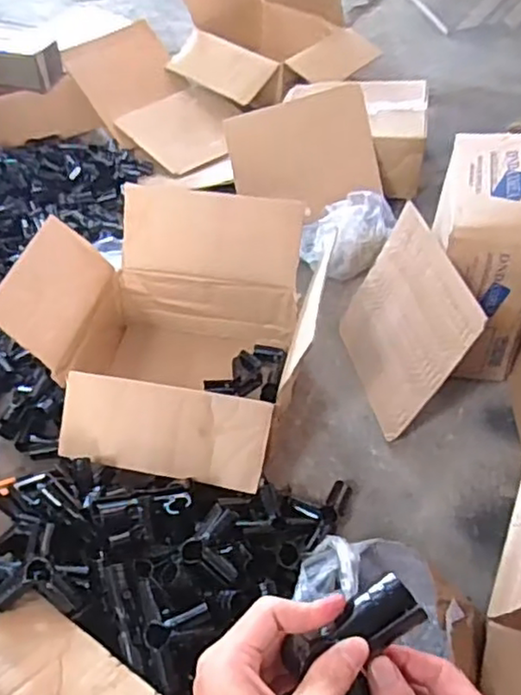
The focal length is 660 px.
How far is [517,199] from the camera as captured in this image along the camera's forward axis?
41.91 inches

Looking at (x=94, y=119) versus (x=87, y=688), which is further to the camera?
(x=94, y=119)

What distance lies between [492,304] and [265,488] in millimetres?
454

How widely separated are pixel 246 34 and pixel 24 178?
0.981 metres

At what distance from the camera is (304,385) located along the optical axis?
3.813 feet

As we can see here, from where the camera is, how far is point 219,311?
1.213 metres

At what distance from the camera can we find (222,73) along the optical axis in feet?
6.284

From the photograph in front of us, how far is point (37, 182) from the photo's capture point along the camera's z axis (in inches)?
61.87

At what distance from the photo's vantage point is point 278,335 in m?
1.224

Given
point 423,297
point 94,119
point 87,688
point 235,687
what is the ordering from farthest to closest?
point 94,119, point 423,297, point 87,688, point 235,687

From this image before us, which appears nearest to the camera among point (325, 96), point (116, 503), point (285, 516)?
point (116, 503)

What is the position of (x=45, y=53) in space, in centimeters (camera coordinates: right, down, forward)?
(-54.5, -72.2, 176.4)

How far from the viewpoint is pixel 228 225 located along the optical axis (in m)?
1.167

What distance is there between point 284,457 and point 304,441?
0.050m

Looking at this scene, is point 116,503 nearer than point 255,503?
Yes

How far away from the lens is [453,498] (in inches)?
38.52

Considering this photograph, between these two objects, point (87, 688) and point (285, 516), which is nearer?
point (87, 688)

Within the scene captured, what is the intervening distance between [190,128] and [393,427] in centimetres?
109.2

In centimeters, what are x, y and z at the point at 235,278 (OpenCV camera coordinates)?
(-4.5, -11.5, 119.0)

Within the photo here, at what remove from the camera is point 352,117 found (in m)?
1.521

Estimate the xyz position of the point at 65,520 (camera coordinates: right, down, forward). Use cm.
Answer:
(-25.0, 22.1, 80.2)

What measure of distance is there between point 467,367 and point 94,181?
38.73 inches

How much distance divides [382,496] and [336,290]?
1.685ft
